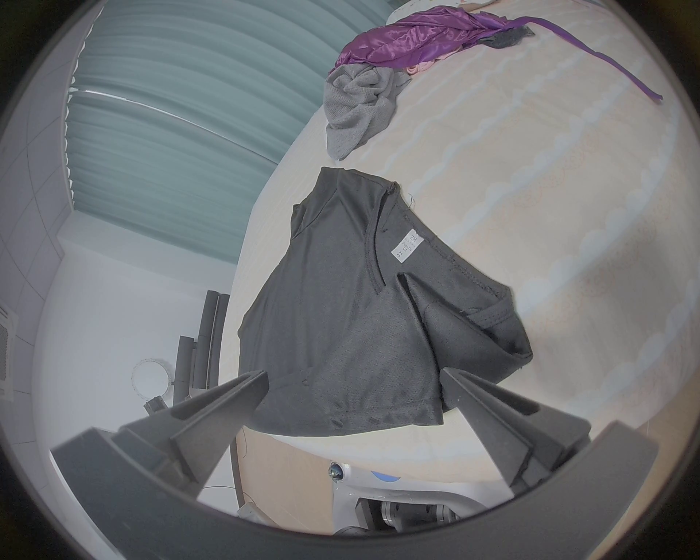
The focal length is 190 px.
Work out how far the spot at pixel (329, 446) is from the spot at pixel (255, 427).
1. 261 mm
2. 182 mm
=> 1
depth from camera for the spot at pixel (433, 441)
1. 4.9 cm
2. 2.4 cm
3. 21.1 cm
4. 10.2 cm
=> 4
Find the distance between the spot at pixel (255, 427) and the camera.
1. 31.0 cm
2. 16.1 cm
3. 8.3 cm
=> 1
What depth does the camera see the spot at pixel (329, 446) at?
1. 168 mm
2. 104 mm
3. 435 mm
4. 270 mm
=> 1
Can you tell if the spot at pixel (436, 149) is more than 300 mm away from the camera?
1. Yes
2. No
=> 2
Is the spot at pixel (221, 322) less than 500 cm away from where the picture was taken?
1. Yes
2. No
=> 1
